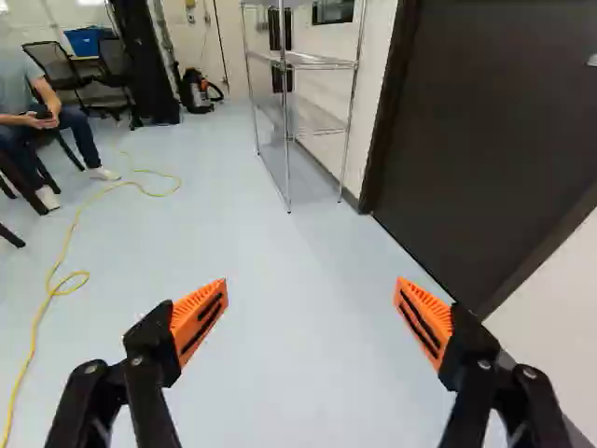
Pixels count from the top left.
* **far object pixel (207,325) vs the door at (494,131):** the door at (494,131)
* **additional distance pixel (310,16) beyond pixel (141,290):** 40 cm
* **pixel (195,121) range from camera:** 311 cm
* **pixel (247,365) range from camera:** 83 cm
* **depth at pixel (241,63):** 351 cm
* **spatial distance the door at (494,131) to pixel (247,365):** 121 cm
